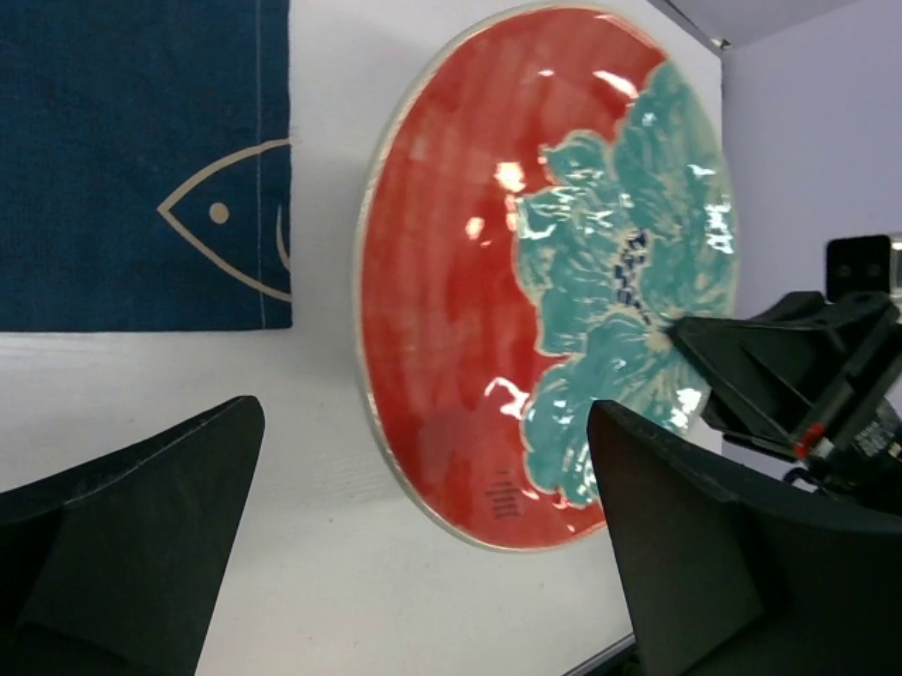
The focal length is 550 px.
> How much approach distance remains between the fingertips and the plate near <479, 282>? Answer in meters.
0.048 m.
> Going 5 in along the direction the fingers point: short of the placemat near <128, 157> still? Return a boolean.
True
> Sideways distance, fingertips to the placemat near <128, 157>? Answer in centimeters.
Left by 15.3 cm.
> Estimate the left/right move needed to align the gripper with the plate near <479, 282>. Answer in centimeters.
Right by 1.6 cm.
